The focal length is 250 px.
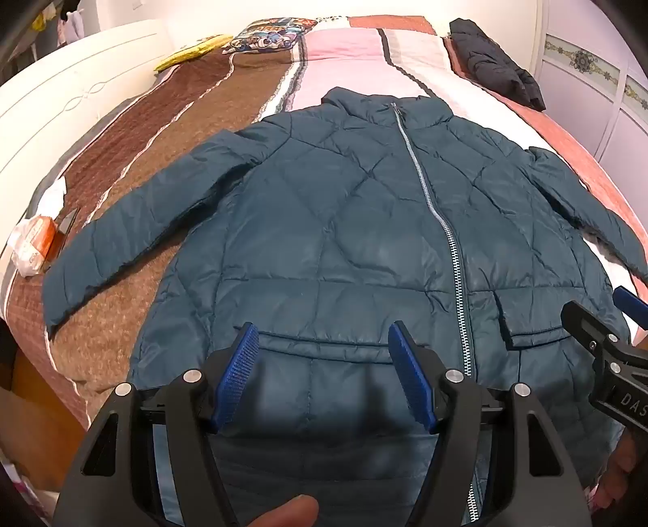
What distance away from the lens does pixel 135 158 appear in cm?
40.3

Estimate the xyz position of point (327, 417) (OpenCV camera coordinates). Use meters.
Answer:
(0.003, 0.095, 0.138)

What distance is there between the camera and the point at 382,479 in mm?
113

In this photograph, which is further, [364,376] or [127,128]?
[127,128]

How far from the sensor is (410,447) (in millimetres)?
123

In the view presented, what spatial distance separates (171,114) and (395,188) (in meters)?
0.689

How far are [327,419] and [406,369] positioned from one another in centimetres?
7.9

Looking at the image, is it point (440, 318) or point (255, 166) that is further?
point (255, 166)

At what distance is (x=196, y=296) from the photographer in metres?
0.183

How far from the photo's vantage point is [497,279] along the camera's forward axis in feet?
0.596

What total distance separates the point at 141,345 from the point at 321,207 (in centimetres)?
20.0

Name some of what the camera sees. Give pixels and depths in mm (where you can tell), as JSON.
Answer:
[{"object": "wide bed", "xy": [348, 53], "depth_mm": 805}, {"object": "patterned pillow", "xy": [267, 34]}, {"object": "cream headboard", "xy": [60, 93]}, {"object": "teal quilted jacket", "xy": [344, 226], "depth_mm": 212}]

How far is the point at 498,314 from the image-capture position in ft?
0.549

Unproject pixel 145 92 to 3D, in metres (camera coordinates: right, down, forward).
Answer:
(-0.764, -0.748, 0.677)

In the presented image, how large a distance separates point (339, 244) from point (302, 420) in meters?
0.135

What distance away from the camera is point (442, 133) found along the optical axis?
331mm

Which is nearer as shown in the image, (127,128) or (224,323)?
(224,323)

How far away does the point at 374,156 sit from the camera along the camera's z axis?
289mm
